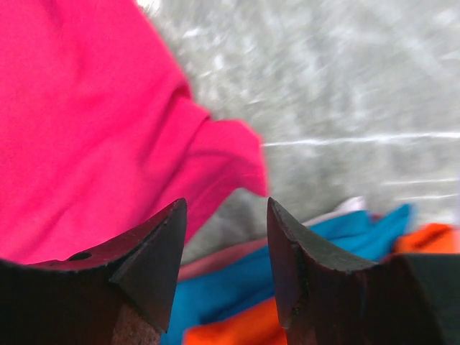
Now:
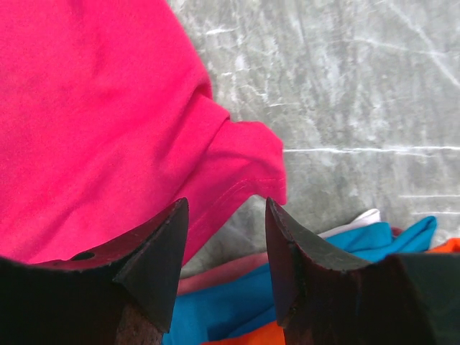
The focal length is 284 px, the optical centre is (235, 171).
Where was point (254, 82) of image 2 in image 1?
[234, 80]
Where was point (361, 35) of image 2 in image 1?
[337, 29]
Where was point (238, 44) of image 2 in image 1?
[216, 45]
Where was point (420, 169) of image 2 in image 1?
[403, 156]
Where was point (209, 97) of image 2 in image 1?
[189, 98]
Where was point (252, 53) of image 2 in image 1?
[230, 52]
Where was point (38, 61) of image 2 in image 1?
[22, 71]
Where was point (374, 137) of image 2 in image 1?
[356, 128]
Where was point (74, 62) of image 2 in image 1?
[57, 71]
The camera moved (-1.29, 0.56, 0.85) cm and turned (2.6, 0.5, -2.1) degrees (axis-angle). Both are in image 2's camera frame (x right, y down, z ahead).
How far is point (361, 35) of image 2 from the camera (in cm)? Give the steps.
In image 1: (337, 29)
Lens distortion: small
With the camera's turn undone = (337, 29) rotated by (-2.6, -0.5, 2.1) degrees = (337, 49)
Shift in x = 337 - 361 = -24 px
Pixels from centre = 337 - 235 = 102 px
Depth = (focal length × move right - pixels from centre × move ahead) / shift = (284 × (-1.29) - 102 × 0.85) / (-24) = (-366.36 - 86.7) / (-24) = -453.06 / (-24) = 18.9 cm
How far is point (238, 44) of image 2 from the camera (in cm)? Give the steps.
In image 1: (216, 45)
Lens distortion: small
With the camera's turn undone = (216, 45) rotated by (-2.6, -0.5, 2.1) degrees = (218, 59)
Shift in x = 218 - 238 = -20 px
Pixels from centre = 218 - 235 = -17 px
Depth = (focal length × move right - pixels from centre × move ahead) / shift = (284 × (-1.29) - (-17) × 0.85) / (-20) = (-366.36 - (-14.45)) / (-20) = -351.91 / (-20) = 17.6 cm
